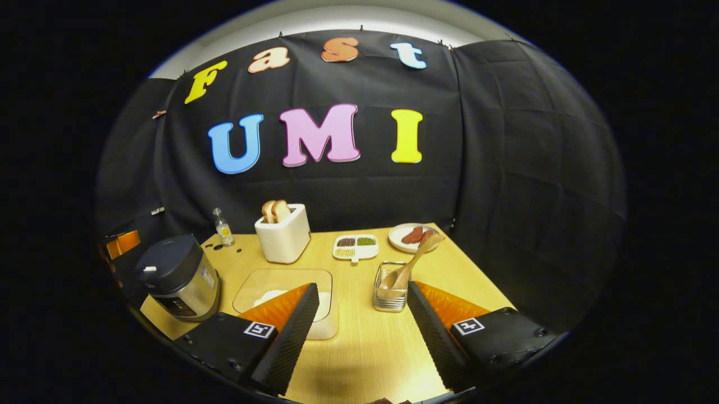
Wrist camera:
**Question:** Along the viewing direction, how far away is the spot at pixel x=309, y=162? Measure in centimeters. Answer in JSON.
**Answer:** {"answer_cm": 76.0}

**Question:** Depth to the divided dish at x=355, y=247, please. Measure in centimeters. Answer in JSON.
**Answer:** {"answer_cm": 62.1}

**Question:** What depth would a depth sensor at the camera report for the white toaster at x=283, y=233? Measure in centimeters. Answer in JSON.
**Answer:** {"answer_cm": 50.5}

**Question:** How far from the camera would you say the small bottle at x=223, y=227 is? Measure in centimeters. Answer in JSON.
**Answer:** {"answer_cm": 60.3}

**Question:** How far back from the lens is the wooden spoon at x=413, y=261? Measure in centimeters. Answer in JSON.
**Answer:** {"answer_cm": 36.6}

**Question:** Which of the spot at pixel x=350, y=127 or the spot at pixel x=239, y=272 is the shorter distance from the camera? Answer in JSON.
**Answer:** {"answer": "spot at pixel x=239, y=272"}

